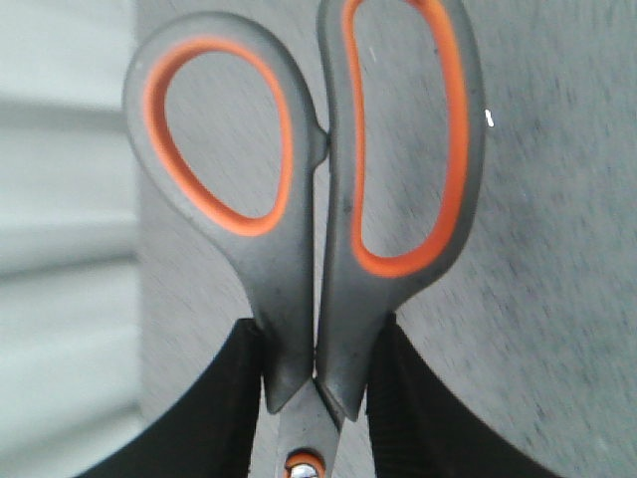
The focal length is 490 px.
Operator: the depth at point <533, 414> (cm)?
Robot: 30.4 centimeters
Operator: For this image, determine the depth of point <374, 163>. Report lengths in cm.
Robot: 36.6 centimeters
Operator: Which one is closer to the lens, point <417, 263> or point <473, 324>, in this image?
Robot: Point <417, 263>
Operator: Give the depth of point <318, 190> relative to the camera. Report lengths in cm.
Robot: 37.1 centimeters
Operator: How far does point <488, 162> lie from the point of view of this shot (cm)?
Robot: 32.0 centimeters
